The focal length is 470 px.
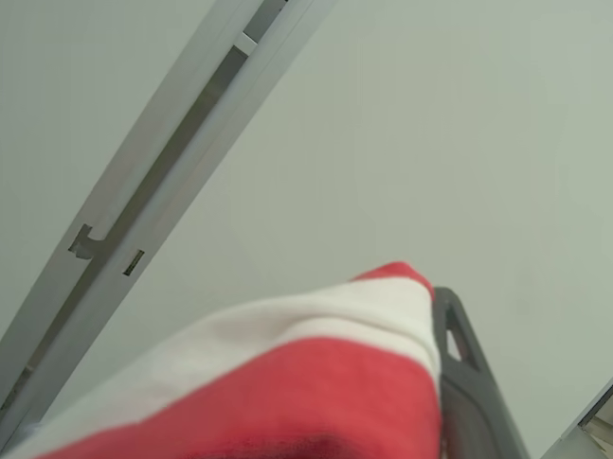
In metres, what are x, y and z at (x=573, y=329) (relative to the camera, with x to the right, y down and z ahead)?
(0.477, 0.175, 0.748)

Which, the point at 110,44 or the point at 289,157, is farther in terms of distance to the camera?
the point at 289,157

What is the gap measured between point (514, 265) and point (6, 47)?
2.133ft

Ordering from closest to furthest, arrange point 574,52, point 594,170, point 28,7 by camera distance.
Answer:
point 28,7 < point 574,52 < point 594,170

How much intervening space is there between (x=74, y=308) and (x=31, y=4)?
0.309 m

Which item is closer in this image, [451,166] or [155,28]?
[155,28]

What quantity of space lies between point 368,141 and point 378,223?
4.21 inches

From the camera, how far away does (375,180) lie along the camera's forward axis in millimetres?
602

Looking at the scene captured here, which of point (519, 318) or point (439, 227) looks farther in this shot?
point (519, 318)

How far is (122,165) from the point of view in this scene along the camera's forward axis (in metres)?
0.554

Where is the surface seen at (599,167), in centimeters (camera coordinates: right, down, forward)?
(43.5, -10.0, 64.3)

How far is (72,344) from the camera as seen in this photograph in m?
0.603

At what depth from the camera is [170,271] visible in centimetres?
59.8

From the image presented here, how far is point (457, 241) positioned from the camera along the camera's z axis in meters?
0.649

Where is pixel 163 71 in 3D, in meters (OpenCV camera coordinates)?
(-0.139, -0.156, 0.533)

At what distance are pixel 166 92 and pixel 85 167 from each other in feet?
0.373

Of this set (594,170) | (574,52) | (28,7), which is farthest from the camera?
(594,170)

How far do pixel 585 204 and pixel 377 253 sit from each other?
0.341 m

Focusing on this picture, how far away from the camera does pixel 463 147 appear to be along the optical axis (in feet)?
1.982

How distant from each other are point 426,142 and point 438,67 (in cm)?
8.7

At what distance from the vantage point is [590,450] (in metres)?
2.495

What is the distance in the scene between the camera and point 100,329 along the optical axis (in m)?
0.605

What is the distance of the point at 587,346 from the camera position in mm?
768
